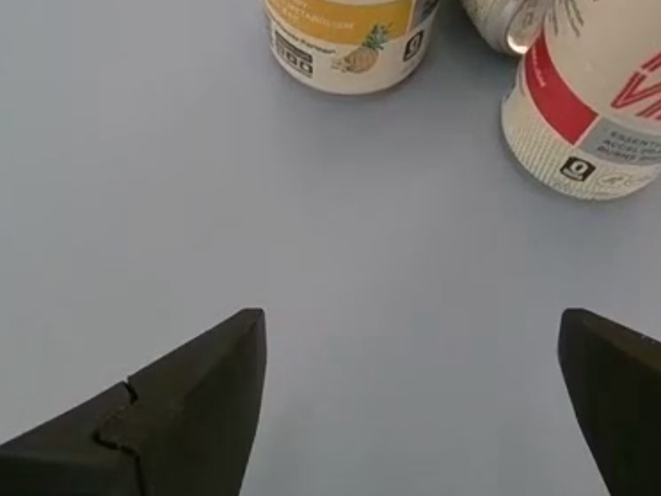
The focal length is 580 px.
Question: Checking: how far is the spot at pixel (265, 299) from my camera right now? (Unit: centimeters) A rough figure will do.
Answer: 18

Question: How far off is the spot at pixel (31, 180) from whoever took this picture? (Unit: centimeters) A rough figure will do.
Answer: 19

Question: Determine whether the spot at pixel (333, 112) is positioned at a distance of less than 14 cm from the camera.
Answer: No.

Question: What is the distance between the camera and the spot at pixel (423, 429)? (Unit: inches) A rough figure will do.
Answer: 7

